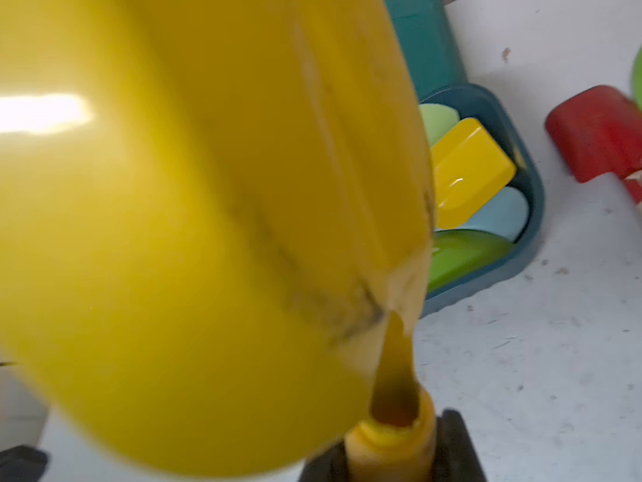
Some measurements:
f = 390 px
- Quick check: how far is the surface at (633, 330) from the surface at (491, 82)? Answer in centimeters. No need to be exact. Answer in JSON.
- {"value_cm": 25}
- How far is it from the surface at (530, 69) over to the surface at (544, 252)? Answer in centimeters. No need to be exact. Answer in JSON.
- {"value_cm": 18}
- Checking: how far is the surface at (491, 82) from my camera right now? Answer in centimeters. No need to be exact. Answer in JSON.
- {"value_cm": 37}
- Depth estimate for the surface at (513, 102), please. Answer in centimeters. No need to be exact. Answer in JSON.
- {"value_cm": 35}
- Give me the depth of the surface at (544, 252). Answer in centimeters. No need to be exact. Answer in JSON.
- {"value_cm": 29}
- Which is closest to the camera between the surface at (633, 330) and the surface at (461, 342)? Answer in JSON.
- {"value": "surface at (633, 330)"}
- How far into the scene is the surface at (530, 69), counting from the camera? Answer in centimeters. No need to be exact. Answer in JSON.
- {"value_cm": 35}
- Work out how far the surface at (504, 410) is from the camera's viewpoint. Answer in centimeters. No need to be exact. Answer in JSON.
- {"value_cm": 28}
